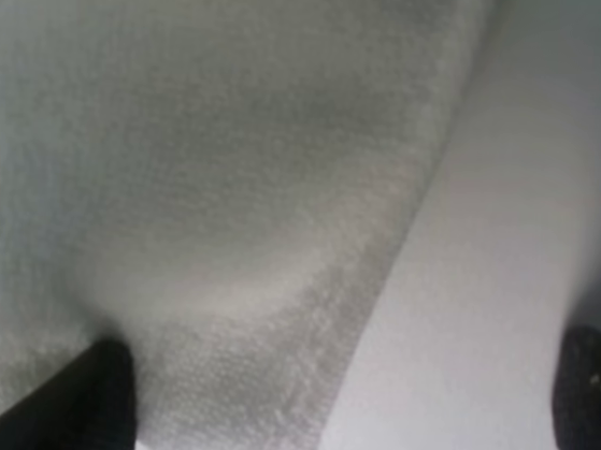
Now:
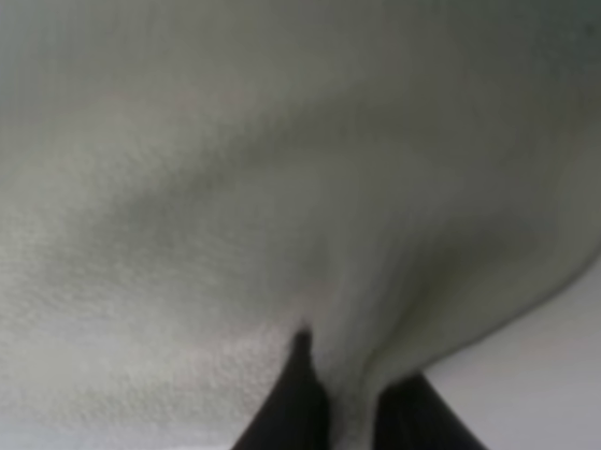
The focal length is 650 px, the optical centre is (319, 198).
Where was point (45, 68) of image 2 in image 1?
out of view
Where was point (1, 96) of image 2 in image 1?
out of view
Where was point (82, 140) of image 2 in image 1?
out of view
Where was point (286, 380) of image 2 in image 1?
on the gripper
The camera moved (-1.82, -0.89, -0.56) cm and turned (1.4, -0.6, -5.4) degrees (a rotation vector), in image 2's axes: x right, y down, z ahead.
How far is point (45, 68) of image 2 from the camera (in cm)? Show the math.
In image 1: out of view, so can't triangulate
Depth ≈ 10.0 cm
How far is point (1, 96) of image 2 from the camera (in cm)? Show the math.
In image 1: out of view, so can't triangulate
Depth ≈ 10.1 cm
